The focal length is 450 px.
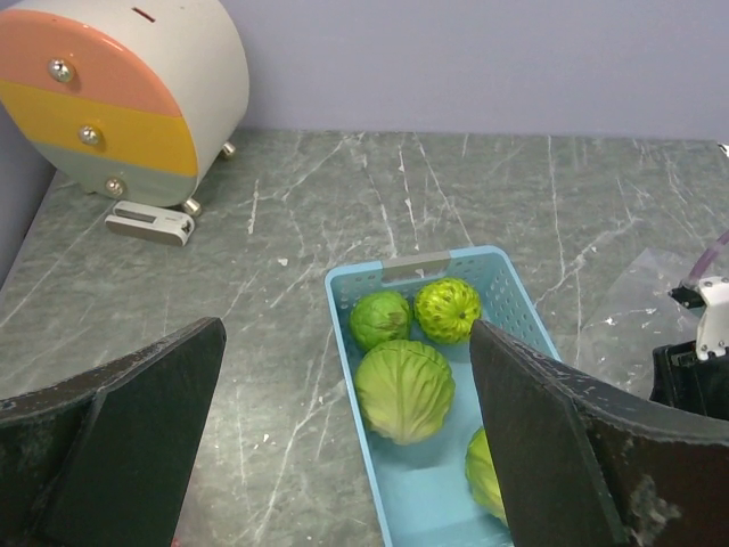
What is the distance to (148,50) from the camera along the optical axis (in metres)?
0.423

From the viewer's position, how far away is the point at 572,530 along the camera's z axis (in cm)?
8.5

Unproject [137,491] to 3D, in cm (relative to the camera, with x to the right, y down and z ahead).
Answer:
(-4.8, 4.5, 9.3)

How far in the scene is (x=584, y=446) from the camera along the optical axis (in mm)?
81

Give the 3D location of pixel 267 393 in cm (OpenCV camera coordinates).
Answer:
(-10.3, 12.5, 47.7)

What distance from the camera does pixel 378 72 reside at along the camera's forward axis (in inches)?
25.97

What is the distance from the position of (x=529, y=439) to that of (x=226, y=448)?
40.4 centimetres

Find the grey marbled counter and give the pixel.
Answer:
[286, 228]

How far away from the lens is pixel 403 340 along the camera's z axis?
0.475m

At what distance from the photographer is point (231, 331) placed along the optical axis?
51.5cm

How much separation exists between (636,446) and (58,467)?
0.091 metres

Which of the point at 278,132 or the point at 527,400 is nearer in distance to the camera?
the point at 527,400

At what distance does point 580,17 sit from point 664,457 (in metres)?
0.715

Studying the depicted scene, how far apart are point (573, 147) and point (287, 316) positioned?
1.894 feet

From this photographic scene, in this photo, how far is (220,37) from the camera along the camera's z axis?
1.692ft

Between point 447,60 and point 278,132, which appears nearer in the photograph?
point 447,60

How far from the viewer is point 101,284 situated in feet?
1.760

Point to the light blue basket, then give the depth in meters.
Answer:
(416,501), 0.425 meters

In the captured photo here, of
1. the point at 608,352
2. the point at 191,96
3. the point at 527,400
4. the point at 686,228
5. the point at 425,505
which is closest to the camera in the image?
the point at 527,400
